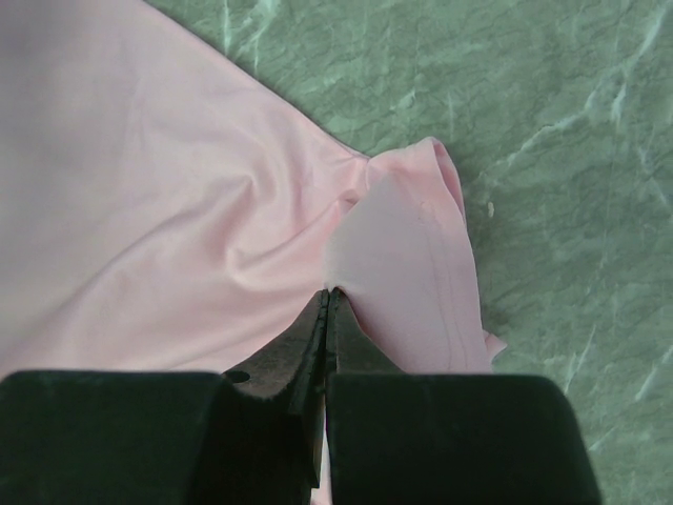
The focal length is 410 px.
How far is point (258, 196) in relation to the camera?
0.881ft

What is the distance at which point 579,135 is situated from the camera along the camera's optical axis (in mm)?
243

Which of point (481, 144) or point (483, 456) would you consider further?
point (481, 144)

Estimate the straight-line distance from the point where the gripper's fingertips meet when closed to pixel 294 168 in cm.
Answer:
13.6

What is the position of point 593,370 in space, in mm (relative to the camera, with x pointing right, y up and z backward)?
(160, -77, -263)

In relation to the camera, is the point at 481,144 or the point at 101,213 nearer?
the point at 481,144

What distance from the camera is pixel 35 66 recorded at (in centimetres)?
27.2

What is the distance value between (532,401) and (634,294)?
0.905 feet

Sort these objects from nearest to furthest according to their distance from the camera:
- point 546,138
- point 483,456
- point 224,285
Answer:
point 483,456, point 546,138, point 224,285

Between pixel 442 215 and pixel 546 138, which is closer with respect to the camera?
pixel 442 215

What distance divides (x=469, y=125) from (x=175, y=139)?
0.187m

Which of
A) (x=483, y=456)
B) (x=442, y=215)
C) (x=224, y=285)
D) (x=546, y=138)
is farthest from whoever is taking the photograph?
(x=224, y=285)

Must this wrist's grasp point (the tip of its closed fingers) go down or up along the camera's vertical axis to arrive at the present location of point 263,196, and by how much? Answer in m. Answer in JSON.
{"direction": "up", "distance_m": 0.054}

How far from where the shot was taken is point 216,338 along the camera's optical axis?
0.282 m

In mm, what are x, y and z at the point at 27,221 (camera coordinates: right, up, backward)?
(-225, 21, -290)

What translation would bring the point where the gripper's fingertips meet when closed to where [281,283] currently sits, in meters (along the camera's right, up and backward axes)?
(-0.036, -0.003, -0.121)

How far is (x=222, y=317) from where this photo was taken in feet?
0.918

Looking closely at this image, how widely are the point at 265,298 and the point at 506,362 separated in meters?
0.163

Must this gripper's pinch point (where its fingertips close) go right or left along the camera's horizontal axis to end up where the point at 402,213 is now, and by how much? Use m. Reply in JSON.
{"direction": "right", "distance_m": 0.034}

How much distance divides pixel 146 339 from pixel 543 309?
26.8 centimetres

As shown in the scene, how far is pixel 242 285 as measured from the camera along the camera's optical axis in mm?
276

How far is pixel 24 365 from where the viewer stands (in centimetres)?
30.5

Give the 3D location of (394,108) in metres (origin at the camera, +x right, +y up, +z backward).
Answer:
(0.030, 0.086, -0.252)

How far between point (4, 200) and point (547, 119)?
0.366m

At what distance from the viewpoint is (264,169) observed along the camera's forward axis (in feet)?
0.870

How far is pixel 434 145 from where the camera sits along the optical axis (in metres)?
0.232

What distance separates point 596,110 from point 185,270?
0.277 m
